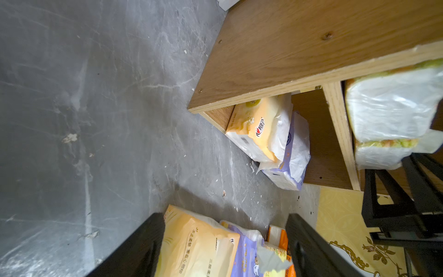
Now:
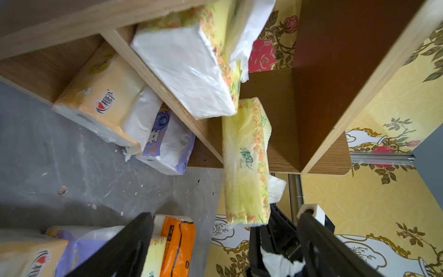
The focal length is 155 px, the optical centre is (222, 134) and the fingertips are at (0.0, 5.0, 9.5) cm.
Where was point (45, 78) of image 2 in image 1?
[222, 113]
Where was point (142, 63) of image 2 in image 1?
[342, 101]
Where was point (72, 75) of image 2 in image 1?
[232, 108]
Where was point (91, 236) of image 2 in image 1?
[248, 235]
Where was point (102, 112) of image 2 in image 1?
[258, 135]
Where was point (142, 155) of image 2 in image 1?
[271, 169]
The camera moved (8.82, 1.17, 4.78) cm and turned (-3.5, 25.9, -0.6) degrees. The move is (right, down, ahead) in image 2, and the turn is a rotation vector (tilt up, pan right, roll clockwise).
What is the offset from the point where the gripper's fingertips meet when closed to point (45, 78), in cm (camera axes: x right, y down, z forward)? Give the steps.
In image 1: (222, 113)
Lens distortion: small
Without the rotation = (222, 113) rotated by (3.5, -25.9, 0.6) degrees = (147, 100)
Disparity in x = 147 - 45 = 102 px
Pixels from centre = 147 - 222 = -75 px
Depth = (focal length * move right - pixels from centre * move ahead) / disparity = (155 * 8.82 - (-75) * 4.78) / 102 = (1367.1 - (-358.5)) / 102 = 1725.6 / 102 = 16.9 cm
Right of the camera ≈ -19.5 cm
Down from the camera ≈ -5.7 cm
From the fingertips = (right, down, depth) - fingertips = (-19.5, -5.7, 16.9) - (0.0, 5.0, 9.5) = (-19.5, -10.7, 7.4) cm
Between the fingers? no
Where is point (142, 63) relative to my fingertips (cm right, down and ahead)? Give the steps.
In image 1: (342, 101)
Lens distortion: small
Without the rotation = (342, 101) rotated by (3.5, -25.9, 0.6) degrees = (256, 99)
Disparity in x = 256 - 142 = 114 px
Pixels from centre = 256 - 222 = 34 px
Depth = (focal length * move right - pixels from centre * move ahead) / disparity = (155 * 8.82 - 34 * 4.78) / 114 = (1367.1 - 162.52) / 114 = 1204.58 / 114 = 10.6 cm
Right of the camera ≈ -5.5 cm
Down from the camera ≈ -4.5 cm
From the fingertips = (right, down, depth) - fingertips = (-5.5, -4.5, 10.6) - (0.0, 5.0, 9.5) = (-5.5, -9.5, 1.1) cm
Between the fingers? no
